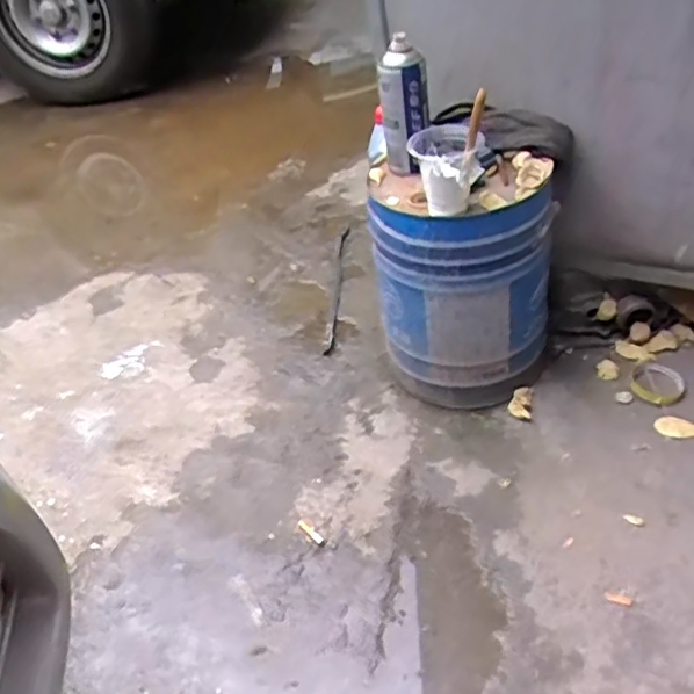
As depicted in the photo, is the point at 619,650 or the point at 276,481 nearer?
the point at 619,650

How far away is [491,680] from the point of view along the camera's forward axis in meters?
0.770

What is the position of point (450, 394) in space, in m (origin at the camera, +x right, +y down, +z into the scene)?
(0.167, 0.076, 1.098)

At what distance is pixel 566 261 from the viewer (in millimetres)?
1152

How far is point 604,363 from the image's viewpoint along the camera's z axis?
1130 mm

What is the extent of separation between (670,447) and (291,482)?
55.3 centimetres

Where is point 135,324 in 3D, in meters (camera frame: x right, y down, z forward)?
(-0.434, -0.046, 1.397)

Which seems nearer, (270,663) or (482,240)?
(270,663)

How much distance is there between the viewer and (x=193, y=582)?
0.916 meters

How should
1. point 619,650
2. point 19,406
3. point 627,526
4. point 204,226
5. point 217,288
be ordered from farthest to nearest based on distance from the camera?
point 204,226
point 217,288
point 19,406
point 627,526
point 619,650

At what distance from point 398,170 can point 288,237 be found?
649mm

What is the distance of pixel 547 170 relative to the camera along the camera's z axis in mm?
907

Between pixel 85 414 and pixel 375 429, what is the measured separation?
51.4cm

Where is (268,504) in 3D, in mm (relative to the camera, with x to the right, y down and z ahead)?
(-116, 233, 1010)

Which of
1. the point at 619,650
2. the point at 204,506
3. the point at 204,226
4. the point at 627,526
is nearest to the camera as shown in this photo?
the point at 619,650

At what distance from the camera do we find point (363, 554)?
919mm

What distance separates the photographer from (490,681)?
30.26 inches

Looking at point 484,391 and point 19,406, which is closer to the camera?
point 484,391

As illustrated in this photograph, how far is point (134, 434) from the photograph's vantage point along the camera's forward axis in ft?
3.687

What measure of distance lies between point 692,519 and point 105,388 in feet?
3.150

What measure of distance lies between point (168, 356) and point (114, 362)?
0.104m

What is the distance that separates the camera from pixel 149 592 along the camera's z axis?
0.904 meters

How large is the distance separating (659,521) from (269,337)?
2.561ft
